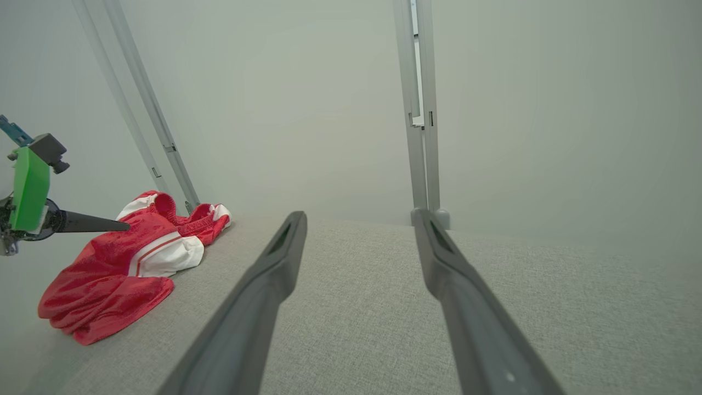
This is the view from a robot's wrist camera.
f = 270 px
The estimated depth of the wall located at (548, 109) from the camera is 54.3 cm.
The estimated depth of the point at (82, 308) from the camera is 33.1 cm.
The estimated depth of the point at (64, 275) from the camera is 35.3 cm.
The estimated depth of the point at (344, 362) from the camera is 24.1 cm.
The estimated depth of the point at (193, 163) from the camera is 116.6 cm.
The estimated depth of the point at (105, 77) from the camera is 76.7 cm.
